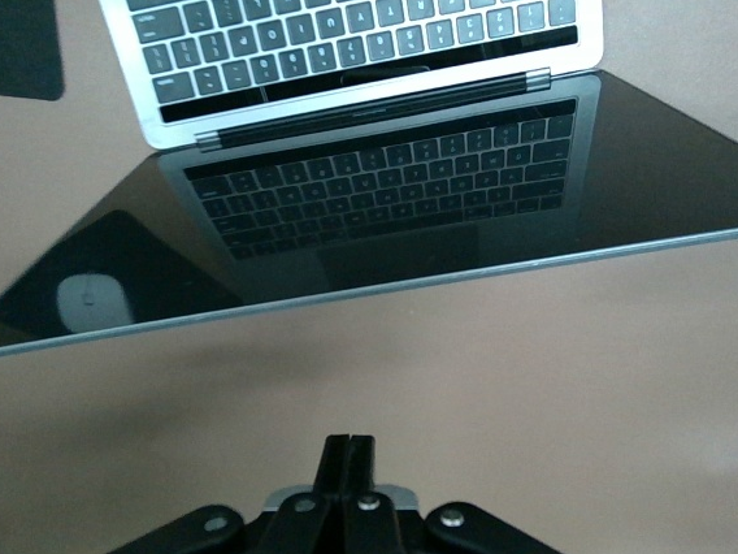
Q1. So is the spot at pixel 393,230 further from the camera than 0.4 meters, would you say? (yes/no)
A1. no

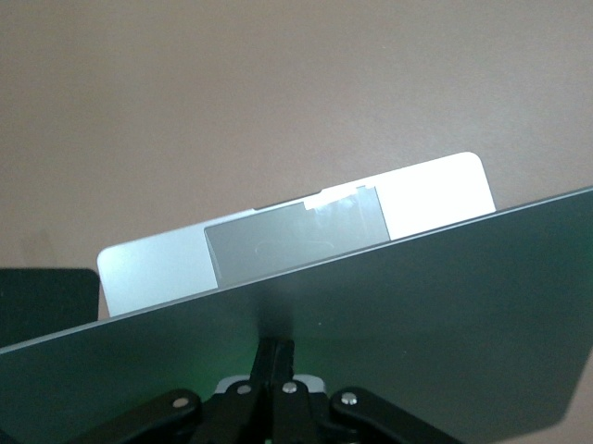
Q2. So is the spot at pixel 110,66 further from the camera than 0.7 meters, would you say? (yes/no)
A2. no

